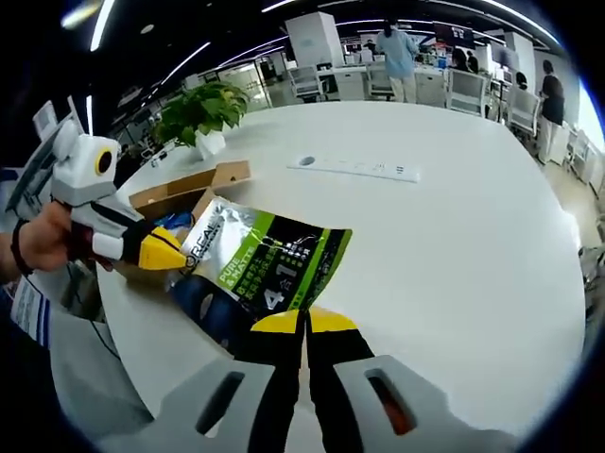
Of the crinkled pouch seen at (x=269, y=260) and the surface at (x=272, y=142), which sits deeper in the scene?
the surface at (x=272, y=142)
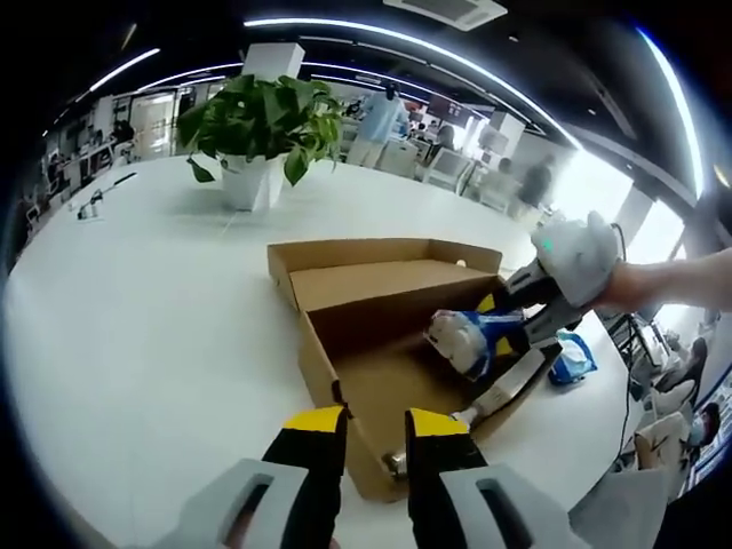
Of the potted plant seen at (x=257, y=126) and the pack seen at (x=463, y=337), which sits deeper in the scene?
the potted plant
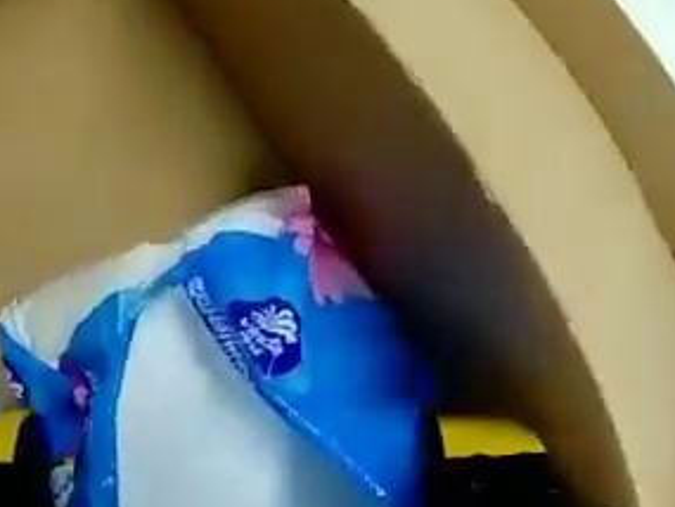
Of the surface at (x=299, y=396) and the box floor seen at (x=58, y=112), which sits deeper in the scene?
the box floor seen at (x=58, y=112)
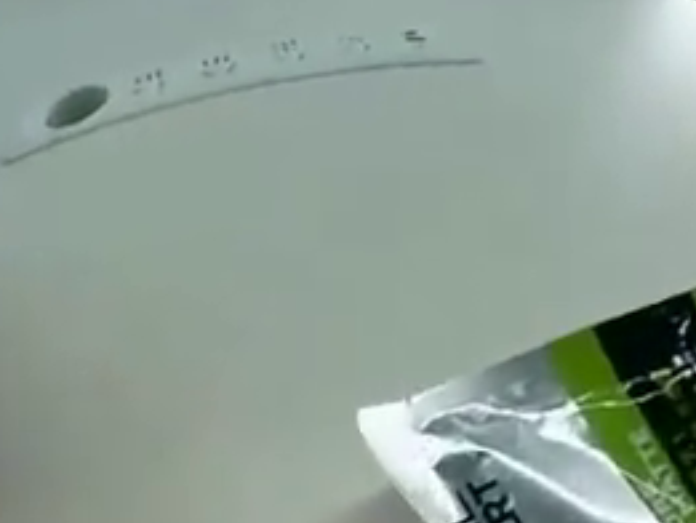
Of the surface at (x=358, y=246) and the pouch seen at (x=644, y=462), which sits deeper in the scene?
the surface at (x=358, y=246)
